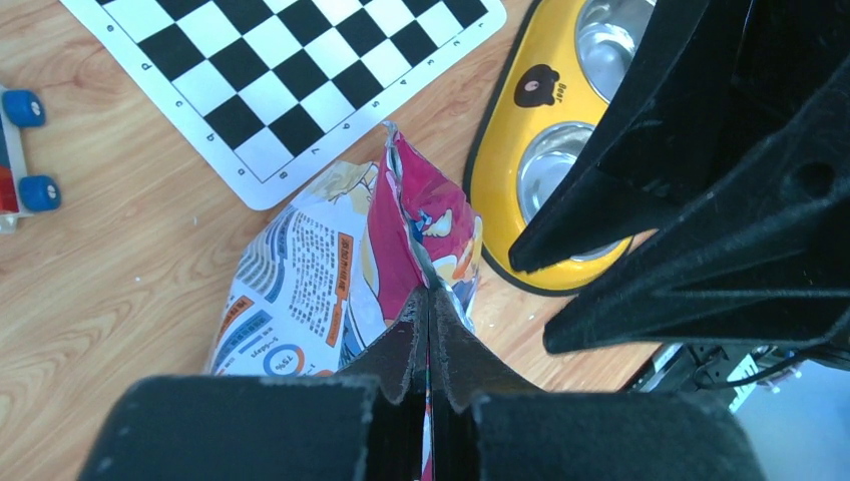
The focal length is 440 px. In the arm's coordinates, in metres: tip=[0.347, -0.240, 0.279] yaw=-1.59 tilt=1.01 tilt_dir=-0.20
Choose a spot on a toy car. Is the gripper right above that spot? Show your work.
Toy car: at (30, 194)
Going straight down, the gripper lands at: (350, 287)
Error right in the picture: about -0.236 m
Error up in the picture: about 0.063 m
Picture right, in the arm's axes = (cos(yaw), sin(yaw)) = (cos(-1.59), sin(-1.59)) = (-0.019, -1.000)
Picture up, in the arm's axes = (-sin(yaw), cos(yaw)) = (1.000, -0.019)
Move = error right * picture right + error up * picture up = -0.236 * (-0.019, -1.000) + 0.063 * (1.000, -0.019) = (0.067, 0.235) m
New position = tip + move = (0.347, -0.240) + (0.067, 0.235) = (0.414, -0.005) m
Length of the move = sqrt(0.067^2 + 0.235^2) = 0.244 m
Lined up (within 0.02 m)? 0.244 >= 0.02, so no
